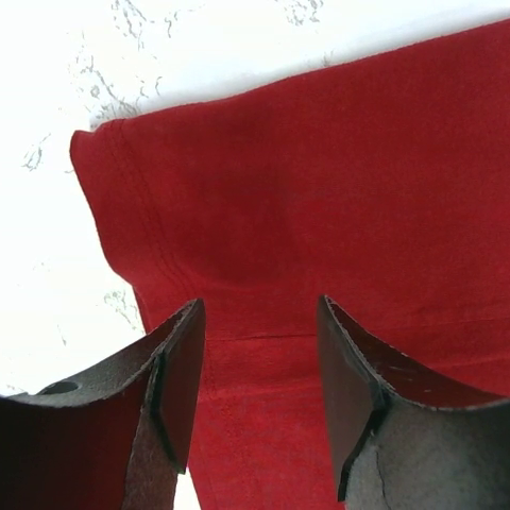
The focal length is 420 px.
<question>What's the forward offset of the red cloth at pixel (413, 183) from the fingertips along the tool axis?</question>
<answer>Estimated 46 mm.</answer>
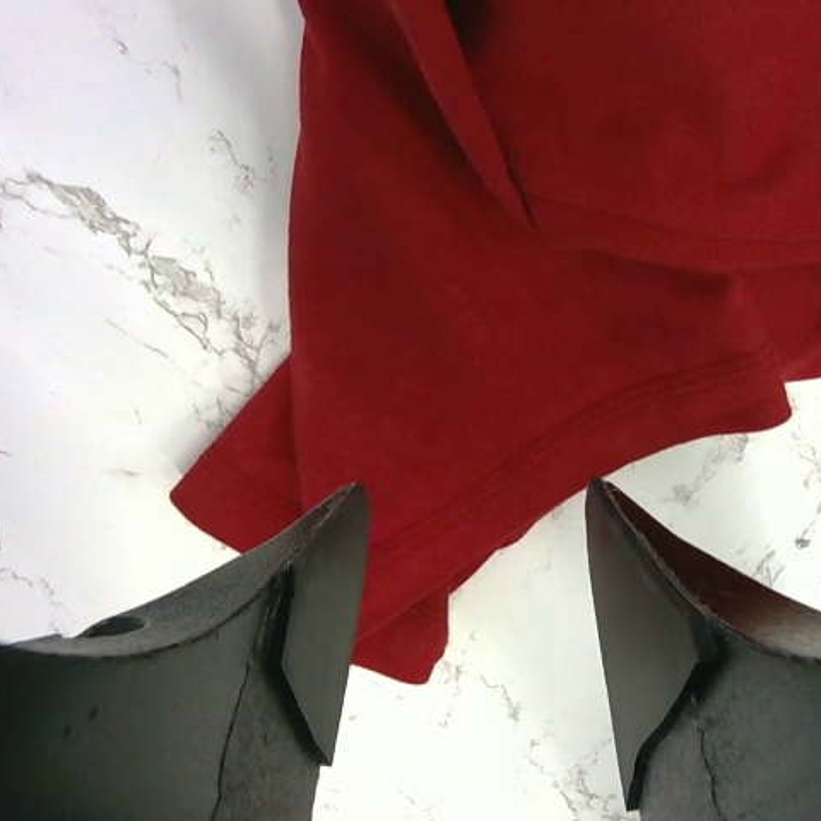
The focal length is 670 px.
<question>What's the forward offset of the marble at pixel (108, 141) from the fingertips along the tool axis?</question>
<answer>Estimated 110 mm.</answer>
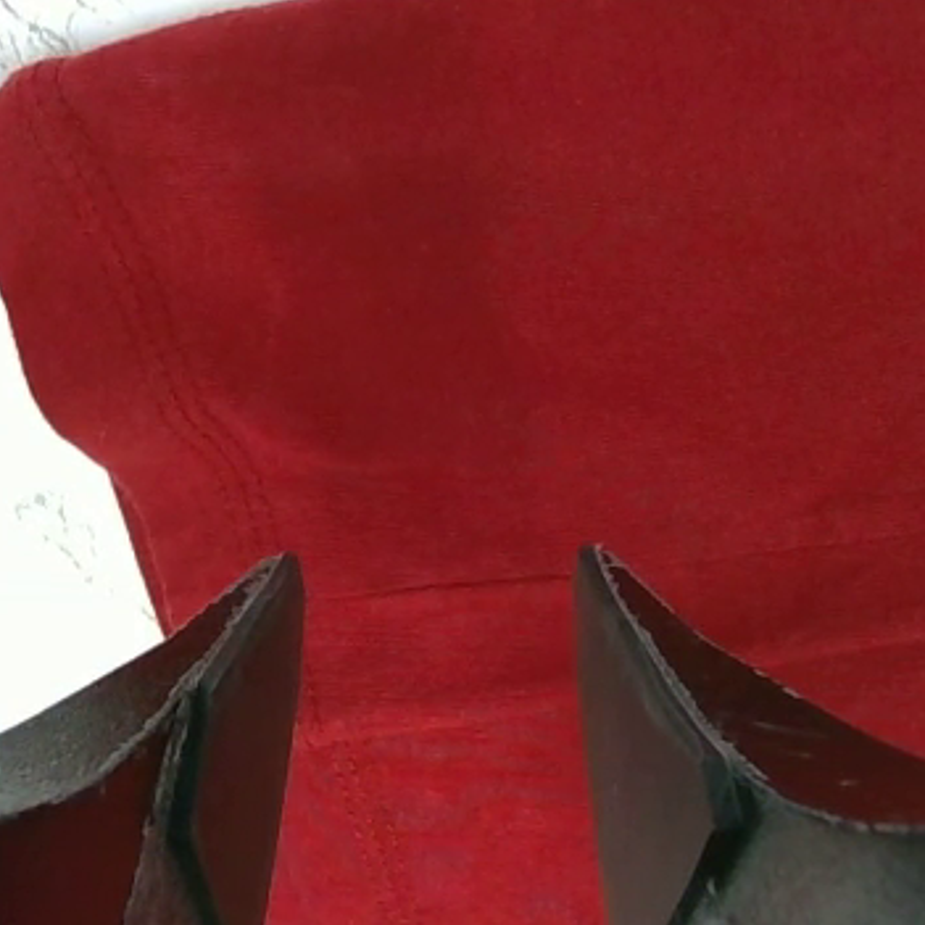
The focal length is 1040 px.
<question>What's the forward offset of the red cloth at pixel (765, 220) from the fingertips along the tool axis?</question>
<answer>Estimated 52 mm.</answer>
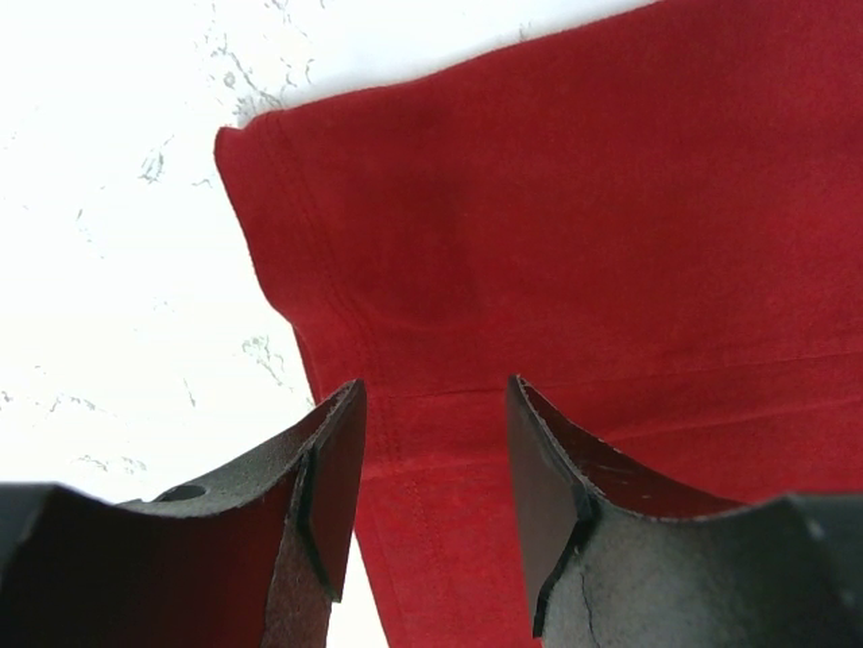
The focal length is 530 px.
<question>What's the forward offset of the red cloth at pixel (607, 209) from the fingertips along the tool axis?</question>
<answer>Estimated 52 mm.</answer>
